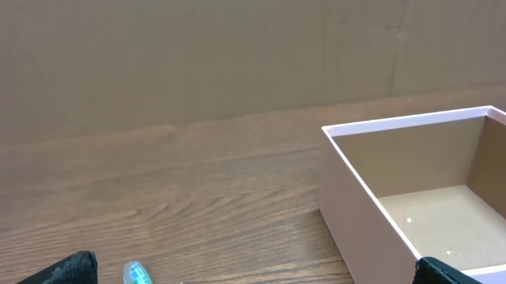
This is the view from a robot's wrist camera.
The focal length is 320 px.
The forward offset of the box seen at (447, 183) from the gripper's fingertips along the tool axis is 258 mm.
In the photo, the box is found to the right of the gripper.
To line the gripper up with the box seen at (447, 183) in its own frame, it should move 227 mm to the right and 127 mm down.
